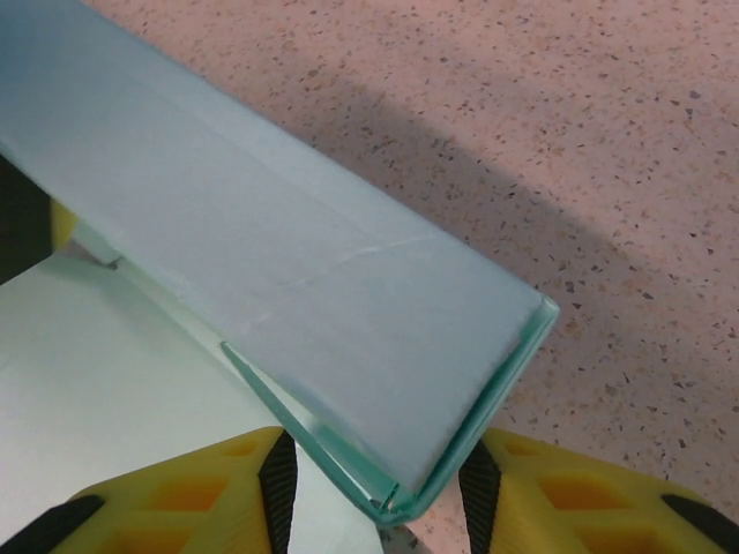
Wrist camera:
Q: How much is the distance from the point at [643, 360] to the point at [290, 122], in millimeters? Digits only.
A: 178
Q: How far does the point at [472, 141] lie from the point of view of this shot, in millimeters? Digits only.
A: 198
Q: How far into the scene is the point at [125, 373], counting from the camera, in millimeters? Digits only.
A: 182
